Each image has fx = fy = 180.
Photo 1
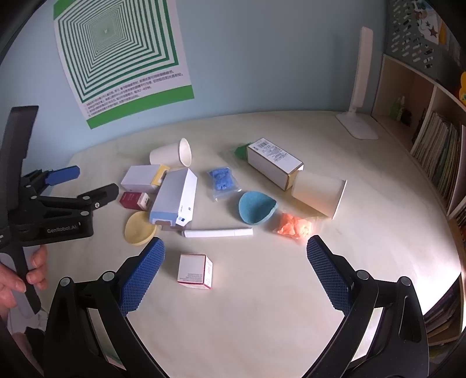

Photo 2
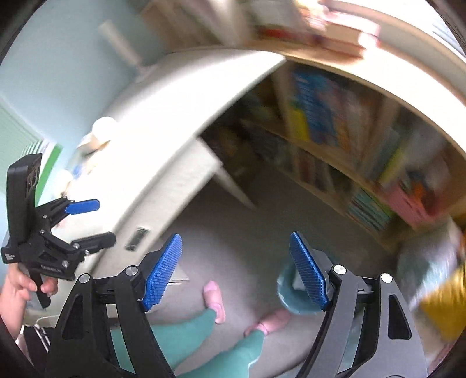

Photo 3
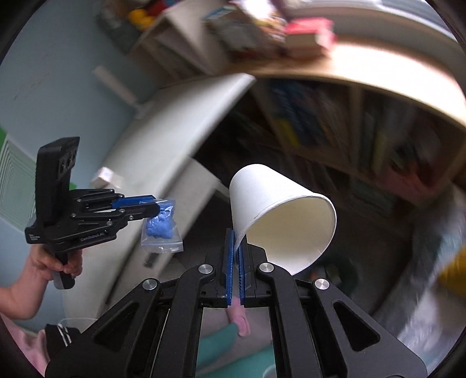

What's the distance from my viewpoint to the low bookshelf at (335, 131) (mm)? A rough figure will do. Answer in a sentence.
Relative to the camera, the low bookshelf at (335, 131) sits at a depth of 434 mm.
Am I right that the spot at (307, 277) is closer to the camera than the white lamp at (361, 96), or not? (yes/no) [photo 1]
Yes
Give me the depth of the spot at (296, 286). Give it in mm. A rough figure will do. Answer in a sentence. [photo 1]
The distance from the camera to the spot at (296, 286) is 231 mm.
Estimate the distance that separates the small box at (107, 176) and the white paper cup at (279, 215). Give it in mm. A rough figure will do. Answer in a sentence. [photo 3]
The real-world distance between the small box at (107, 176) and the white paper cup at (279, 215) is approximately 607 mm.
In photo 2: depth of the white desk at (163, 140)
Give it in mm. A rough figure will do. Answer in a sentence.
The z-distance from the camera to the white desk at (163, 140) is 295 mm.
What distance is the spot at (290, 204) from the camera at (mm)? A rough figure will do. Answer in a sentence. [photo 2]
The distance between the lens and the spot at (290, 204) is 942 mm.
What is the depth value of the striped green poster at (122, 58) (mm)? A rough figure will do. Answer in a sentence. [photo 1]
The striped green poster at (122, 58) has a depth from the camera of 370 mm.
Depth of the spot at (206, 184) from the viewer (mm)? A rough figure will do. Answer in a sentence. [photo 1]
The z-distance from the camera to the spot at (206, 184) is 379 mm.
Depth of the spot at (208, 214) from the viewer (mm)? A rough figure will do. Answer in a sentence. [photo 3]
The distance between the lens and the spot at (208, 214) is 1230 mm.
